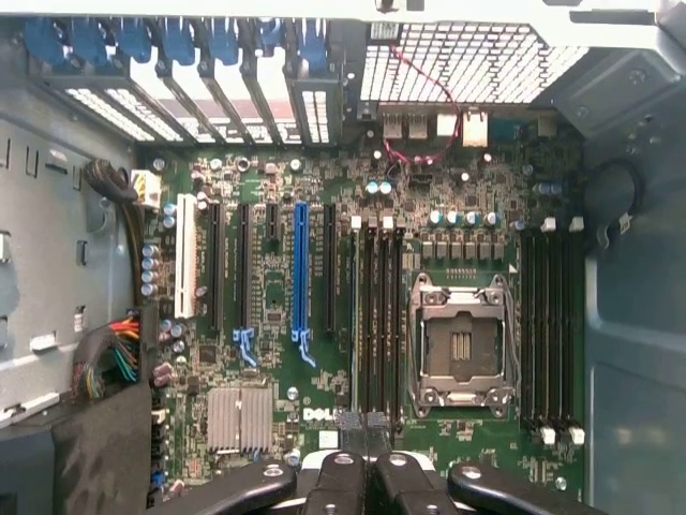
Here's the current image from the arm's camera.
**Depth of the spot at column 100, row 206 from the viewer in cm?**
26.3 cm

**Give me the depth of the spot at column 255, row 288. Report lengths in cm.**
30.6 cm

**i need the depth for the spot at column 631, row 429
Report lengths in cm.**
25.8 cm

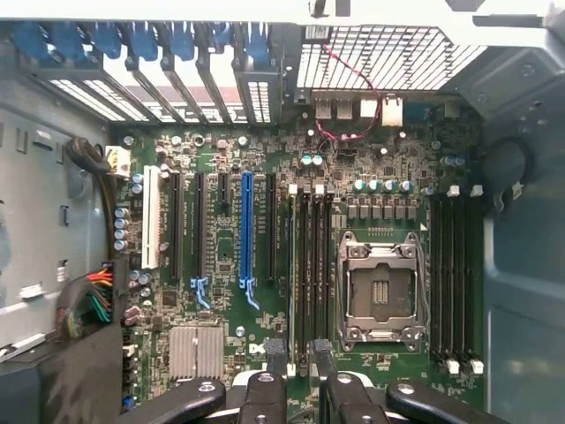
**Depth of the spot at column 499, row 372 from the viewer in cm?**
28.2 cm

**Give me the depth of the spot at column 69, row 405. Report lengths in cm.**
20.6 cm

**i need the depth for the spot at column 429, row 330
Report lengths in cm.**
29.8 cm

